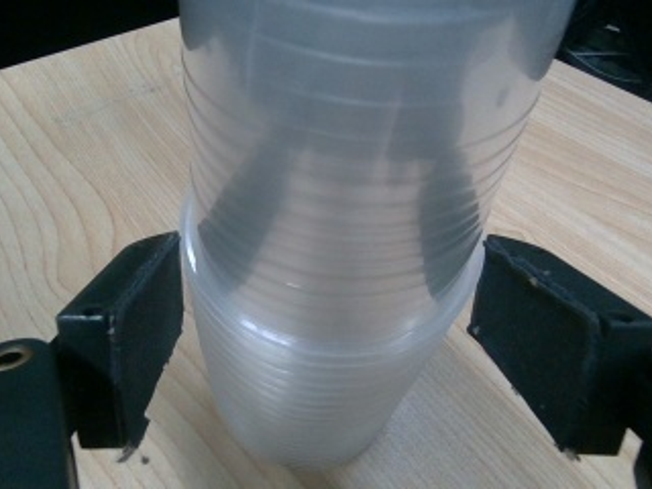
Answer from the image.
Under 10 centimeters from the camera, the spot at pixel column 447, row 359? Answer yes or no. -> No
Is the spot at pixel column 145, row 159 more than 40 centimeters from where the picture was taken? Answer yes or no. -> No
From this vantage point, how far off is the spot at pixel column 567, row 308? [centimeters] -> Maybe 7.5 centimeters.
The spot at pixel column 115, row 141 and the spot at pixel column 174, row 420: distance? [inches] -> 6.7 inches or so.
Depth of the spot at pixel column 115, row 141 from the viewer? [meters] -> Roughly 0.250 meters from the viewpoint.
